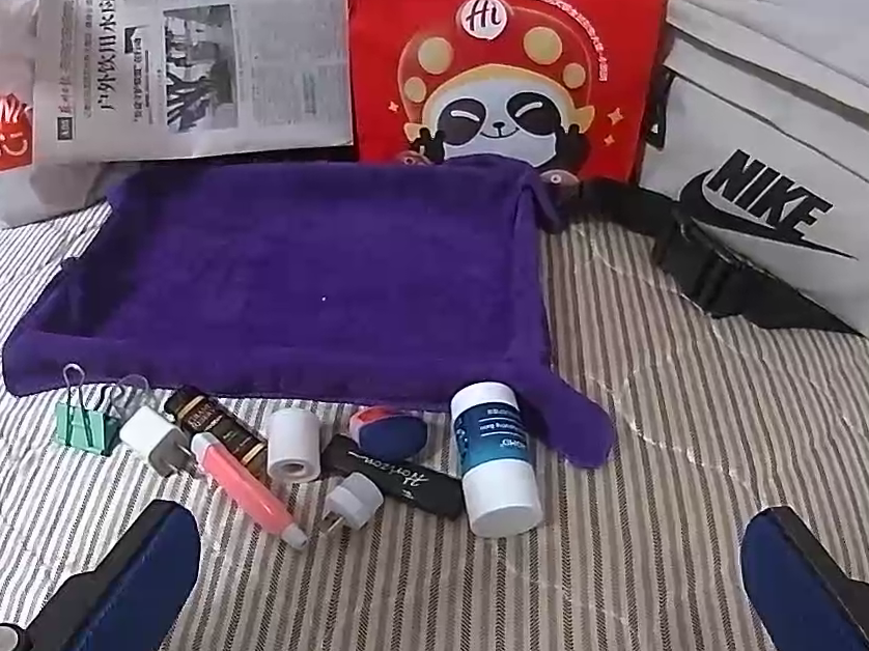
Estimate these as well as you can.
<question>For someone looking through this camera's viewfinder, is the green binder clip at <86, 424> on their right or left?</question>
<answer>left</answer>
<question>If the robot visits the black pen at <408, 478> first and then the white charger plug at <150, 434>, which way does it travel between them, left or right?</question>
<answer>left</answer>
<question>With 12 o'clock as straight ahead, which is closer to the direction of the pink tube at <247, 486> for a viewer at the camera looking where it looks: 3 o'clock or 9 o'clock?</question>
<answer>9 o'clock</answer>
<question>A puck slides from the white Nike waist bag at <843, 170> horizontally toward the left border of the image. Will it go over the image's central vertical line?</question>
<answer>yes</answer>
